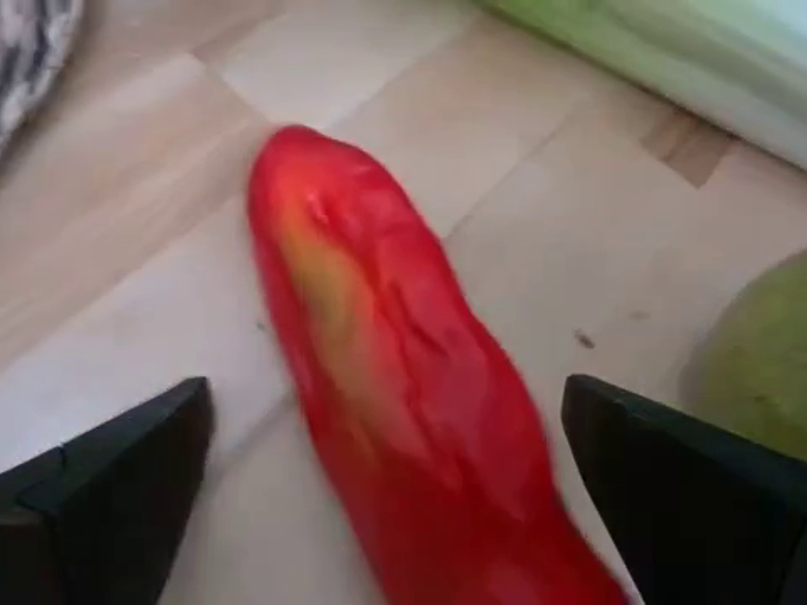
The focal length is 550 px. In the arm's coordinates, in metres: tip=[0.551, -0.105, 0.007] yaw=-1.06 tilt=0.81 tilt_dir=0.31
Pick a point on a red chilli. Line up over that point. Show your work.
Red chilli: pixel (379, 387)
Spot straight below the gripper: (385, 402)
Offset right in the picture ≈ -0.008 m
Offset up in the picture ≈ -0.004 m
Picture right, in the arm's axes = (cos(yaw), sin(yaw)) = (cos(-1.06), sin(-1.06)) = (0.489, -0.872)
Picture up, in the arm's axes = (-sin(yaw), cos(yaw)) = (0.872, 0.489)
Move = offset right · picture right + offset up · picture up = -0.008 · (0.489, -0.872) + (-0.004) · (0.872, 0.489) = (-0.007, 0.005) m
New position = tip + move = (0.551, -0.105) + (-0.007, 0.005) = (0.544, -0.100) m
Length of the move = √((-0.007)² + 0.005²) = 0.009 m
Lined up before moving (within 0.02 m)? 0.009 < 0.02, so yes
